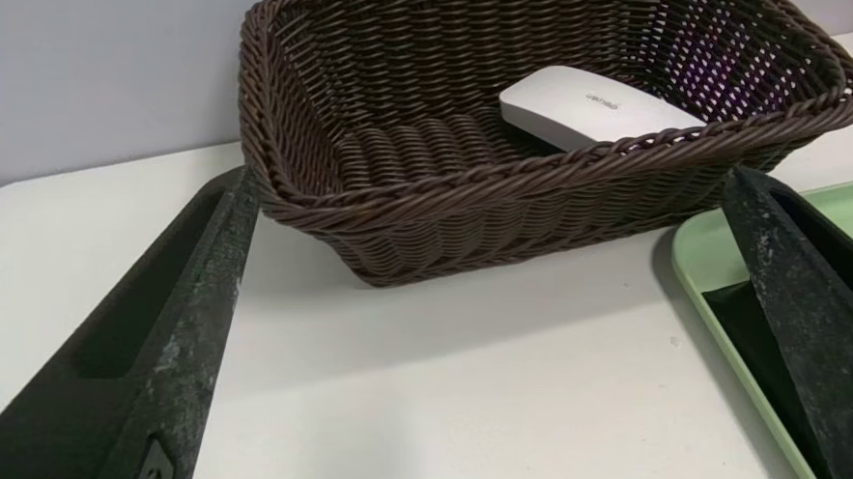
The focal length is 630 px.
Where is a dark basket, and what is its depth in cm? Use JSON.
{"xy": [499, 195], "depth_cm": 26.4}
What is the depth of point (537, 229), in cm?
32.7
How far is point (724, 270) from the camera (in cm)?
33.4
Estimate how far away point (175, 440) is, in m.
0.08
